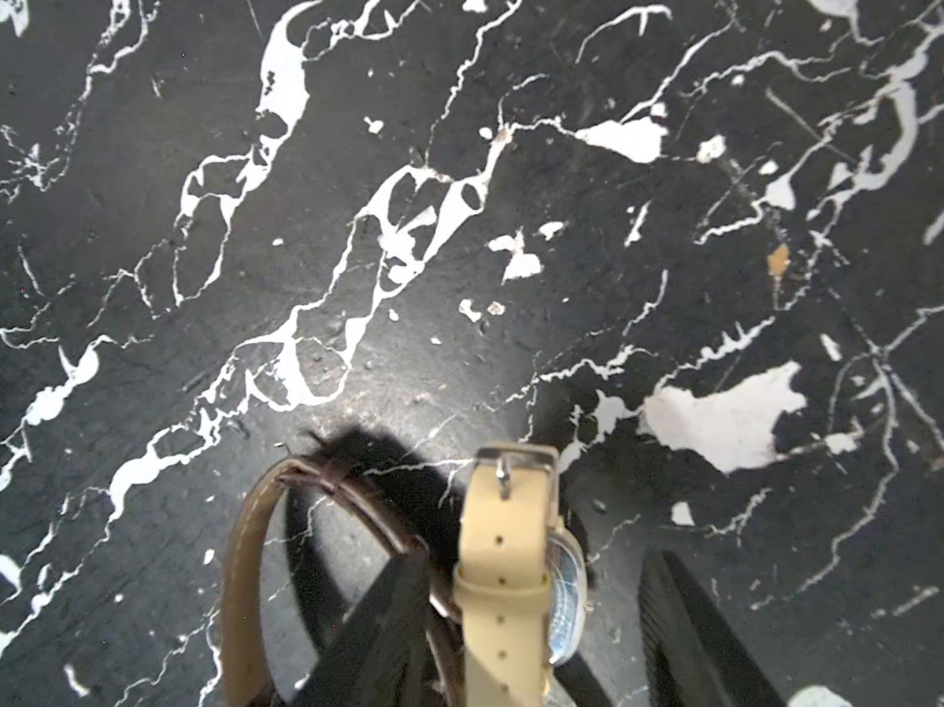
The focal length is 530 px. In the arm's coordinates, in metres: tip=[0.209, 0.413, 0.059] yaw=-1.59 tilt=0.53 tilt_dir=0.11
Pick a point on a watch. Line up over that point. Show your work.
Watch: at (505, 616)
Going straight down, the gripper lands at: (543, 577)
Error right in the picture ≈ -0.006 m
Error up in the picture ≈ -0.004 m
Picture right, in the arm's axes = (cos(yaw), sin(yaw)) = (cos(-1.59), sin(-1.59)) = (-0.019, -1.000)
Picture up, in the arm's axes = (-sin(yaw), cos(yaw)) = (1.000, -0.019)
Move = error right × picture right + error up × picture up = -0.006 × (-0.019, -1.000) + (-0.004) × (1.000, -0.019) = (-0.004, 0.006) m
Target = tip + move = (0.209, 0.413) + (-0.004, 0.006) = (0.205, 0.419) m
Length of the move = √((-0.004)² + 0.006²) = 0.007 m
Lined up before moving (within 0.02 m)? 0.007 < 0.02, so yes
